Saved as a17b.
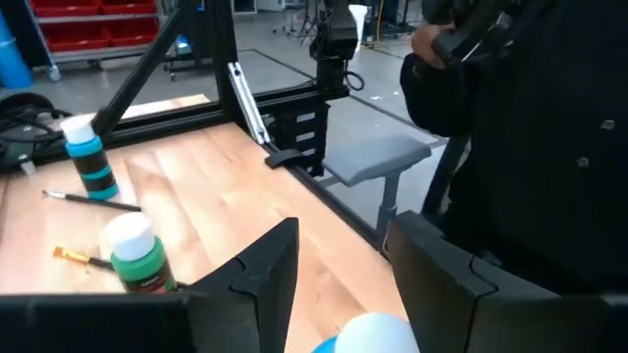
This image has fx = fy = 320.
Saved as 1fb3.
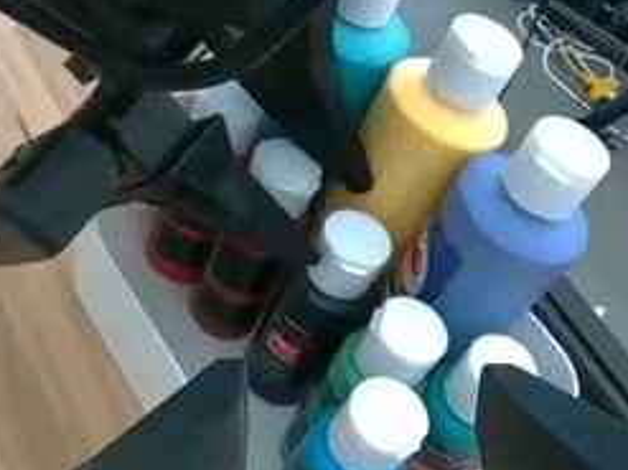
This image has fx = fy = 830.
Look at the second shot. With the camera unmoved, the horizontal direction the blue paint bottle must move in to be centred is left.
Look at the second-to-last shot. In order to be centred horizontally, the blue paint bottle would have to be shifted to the right.
